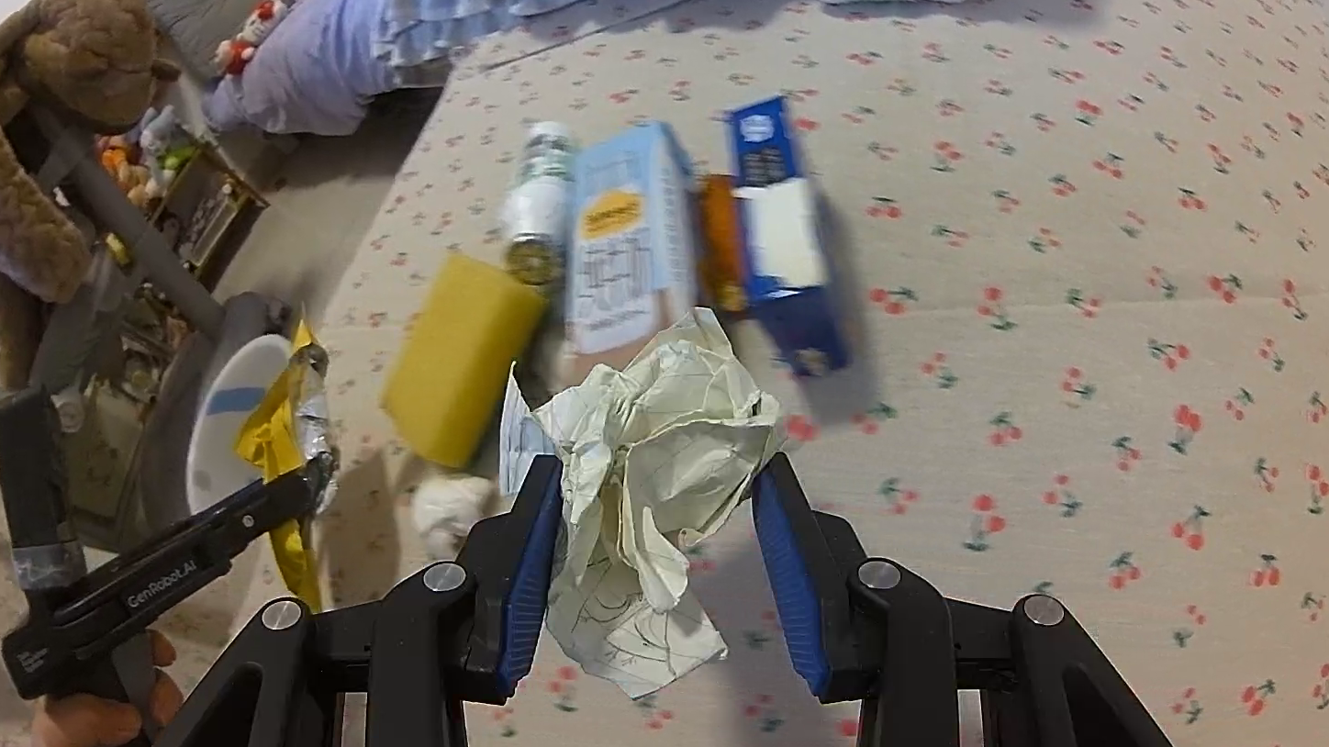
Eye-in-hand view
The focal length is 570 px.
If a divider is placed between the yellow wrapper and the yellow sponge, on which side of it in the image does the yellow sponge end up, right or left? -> right
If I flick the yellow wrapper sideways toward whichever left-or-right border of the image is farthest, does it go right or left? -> right
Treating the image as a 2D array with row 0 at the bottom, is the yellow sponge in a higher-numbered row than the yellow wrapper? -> yes
